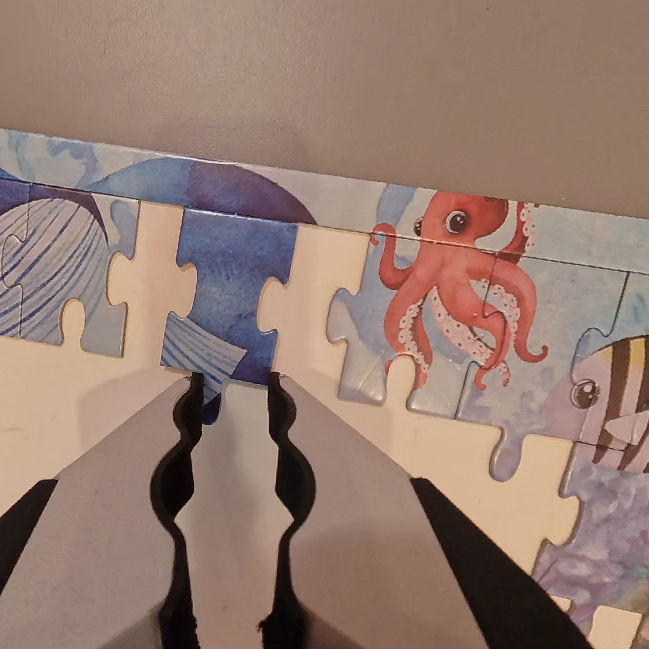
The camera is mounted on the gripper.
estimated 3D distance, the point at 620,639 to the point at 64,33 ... 10 inches
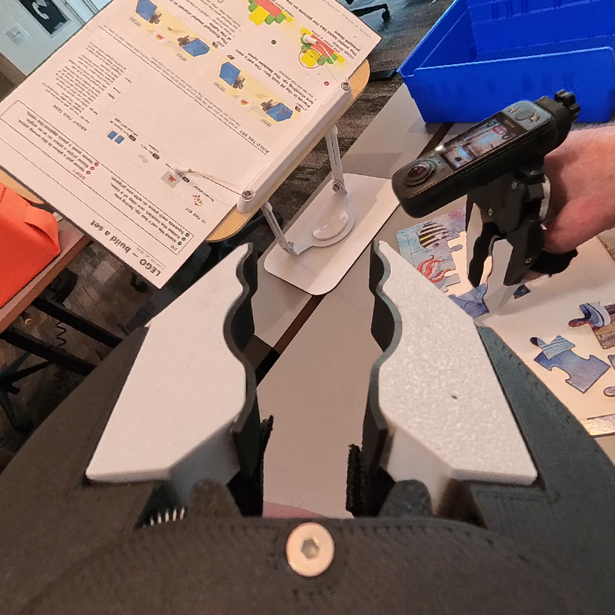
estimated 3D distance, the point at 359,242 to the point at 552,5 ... 18 inches
